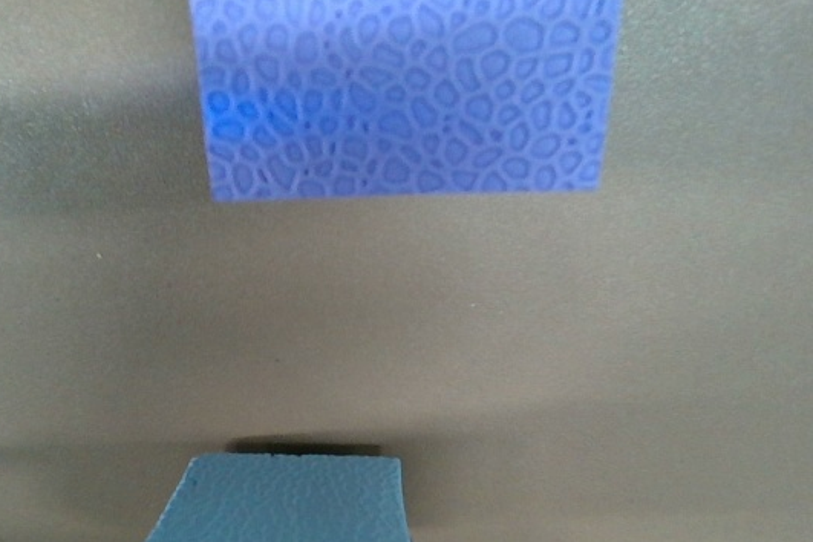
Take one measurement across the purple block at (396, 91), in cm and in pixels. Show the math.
True size: about 6.0 cm
Endpoints: (199, 91), (610, 91)
Size in the image = 610 - 199 = 411 px
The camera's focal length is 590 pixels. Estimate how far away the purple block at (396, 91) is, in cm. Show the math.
Depth = focal length * true size / size in the image = 590 * 6.0 / 411 = 8.6 cm
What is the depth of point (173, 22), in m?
0.13
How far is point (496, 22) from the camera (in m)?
0.08
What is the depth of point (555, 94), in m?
0.09
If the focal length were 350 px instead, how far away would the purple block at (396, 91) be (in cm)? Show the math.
Depth = focal length * true size / size in the image = 350 * 6.0 / 411 = 5.1 cm
